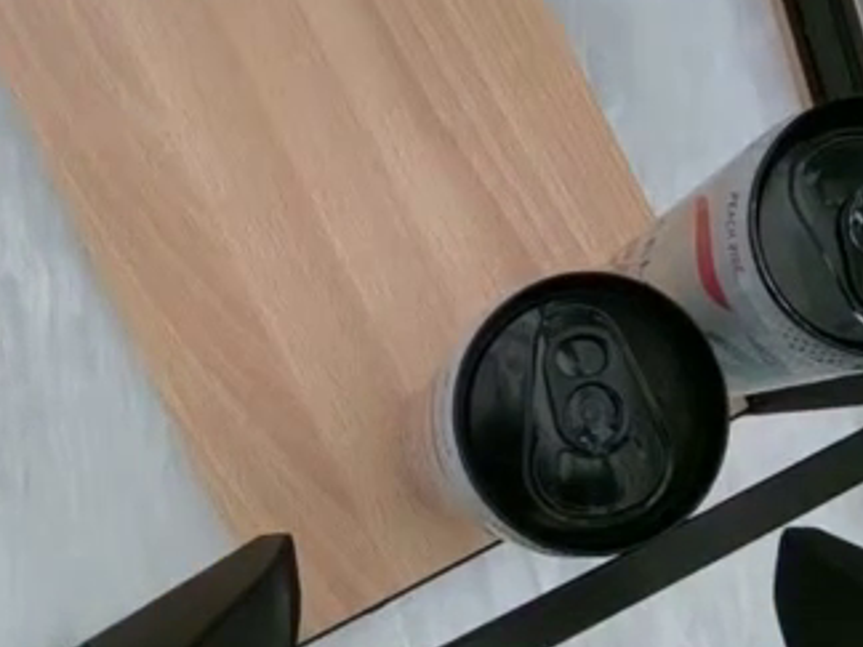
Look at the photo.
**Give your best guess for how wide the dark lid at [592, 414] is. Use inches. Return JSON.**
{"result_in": 2.1}

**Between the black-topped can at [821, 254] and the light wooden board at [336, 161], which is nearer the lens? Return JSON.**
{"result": "black-topped can"}

